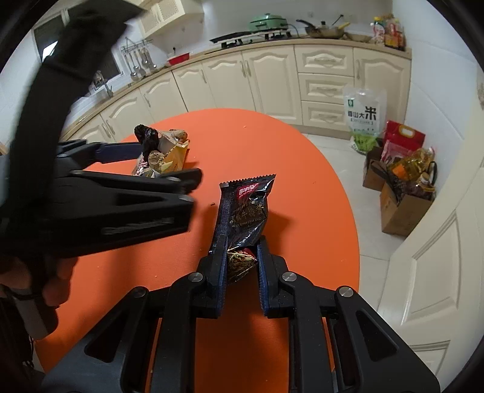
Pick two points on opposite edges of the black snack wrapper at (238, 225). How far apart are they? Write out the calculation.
Actual size ≈ 3.1 cm
Edge pixels: (216, 222), (262, 230)
Size in the image = sqrt((262 - 216)^2 + (230 - 222)^2) = 47 px
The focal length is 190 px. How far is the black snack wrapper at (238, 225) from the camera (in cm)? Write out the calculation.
Depth = focal length * actual size / size in the image = 190 * 3.1 / 47 = 12.5 cm
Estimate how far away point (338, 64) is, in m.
0.901
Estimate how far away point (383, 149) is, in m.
0.862
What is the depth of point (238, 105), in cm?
158.1
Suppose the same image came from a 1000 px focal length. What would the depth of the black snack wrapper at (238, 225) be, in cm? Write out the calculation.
Depth = focal length * actual size / size in the image = 1000 * 3.1 / 47 = 66.0 cm
